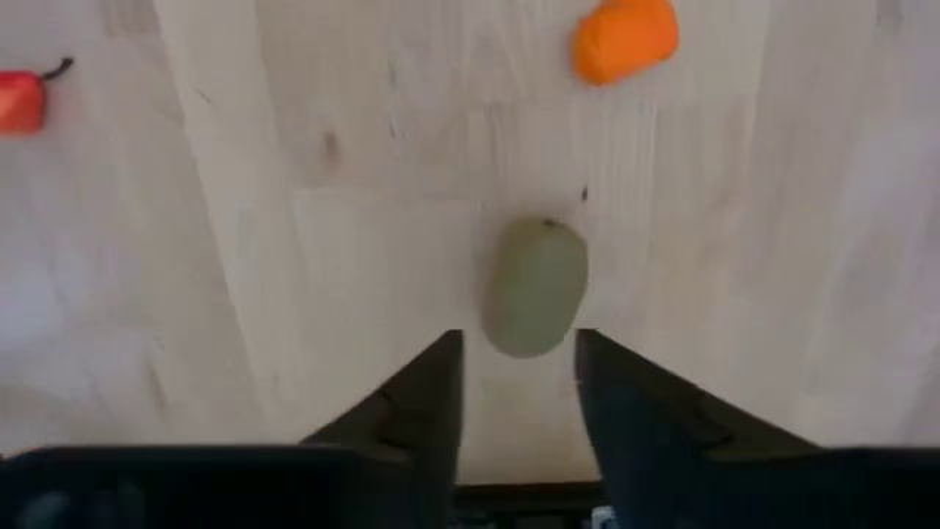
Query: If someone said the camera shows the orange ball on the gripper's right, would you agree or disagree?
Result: agree
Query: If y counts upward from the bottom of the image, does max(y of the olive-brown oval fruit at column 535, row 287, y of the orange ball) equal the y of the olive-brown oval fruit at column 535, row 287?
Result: no
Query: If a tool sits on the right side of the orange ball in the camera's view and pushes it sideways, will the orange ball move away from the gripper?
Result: no
